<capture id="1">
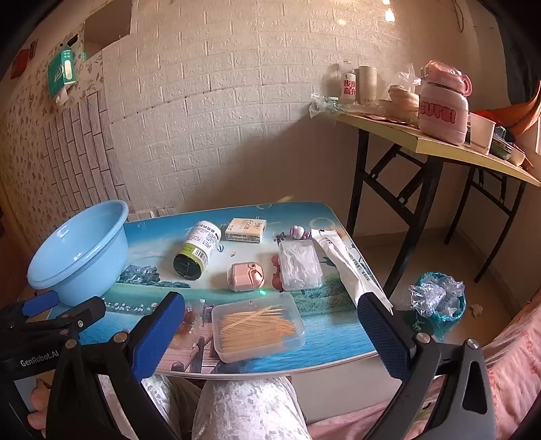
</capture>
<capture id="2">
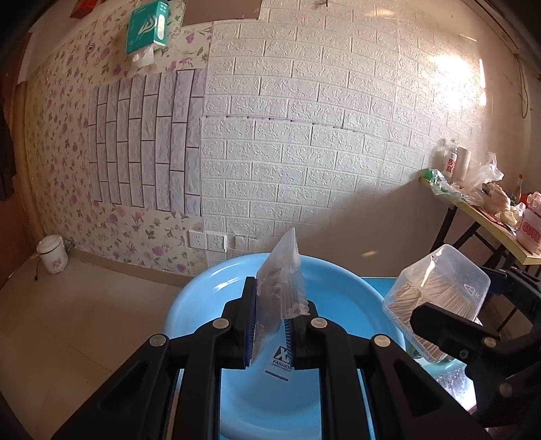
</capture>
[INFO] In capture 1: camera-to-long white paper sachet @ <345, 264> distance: 26.6cm
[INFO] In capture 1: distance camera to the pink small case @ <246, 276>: 25.7cm
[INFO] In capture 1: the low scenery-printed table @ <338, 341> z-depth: 19.6cm
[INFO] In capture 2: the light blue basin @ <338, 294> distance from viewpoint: 27.4cm
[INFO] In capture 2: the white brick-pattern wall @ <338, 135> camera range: 65.6cm
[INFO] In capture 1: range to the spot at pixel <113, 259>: 25.6cm
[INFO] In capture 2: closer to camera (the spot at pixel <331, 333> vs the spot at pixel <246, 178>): The spot at pixel <331, 333>
